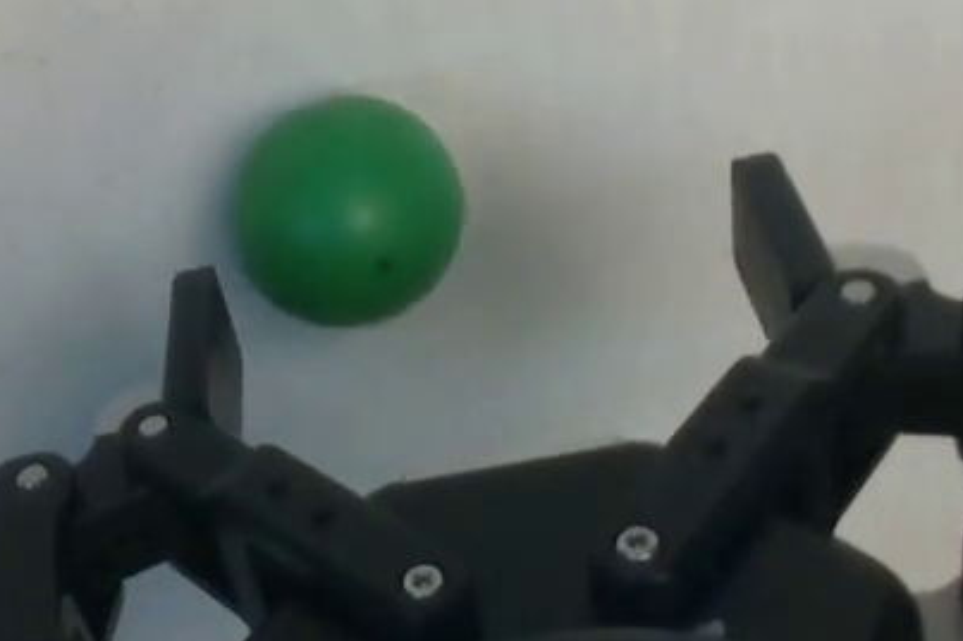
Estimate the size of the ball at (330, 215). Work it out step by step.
True span ≈ 4.3 cm
Opposite edges: (235, 244), (460, 177)
Span in the image = √((460 − 235)² + (244 − 177)²) = 235 px
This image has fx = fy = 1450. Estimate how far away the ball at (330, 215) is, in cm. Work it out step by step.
Depth = focal length × true span ÷ span in the image = 1450 × 4.3 ÷ 235 = 26.5 cm
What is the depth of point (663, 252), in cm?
31.7
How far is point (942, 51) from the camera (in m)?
0.299
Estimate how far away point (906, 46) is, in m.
0.297
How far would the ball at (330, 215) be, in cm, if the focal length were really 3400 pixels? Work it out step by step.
Depth = focal length × true span ÷ span in the image = 3400 × 4.3 ÷ 235 = 62.2 cm
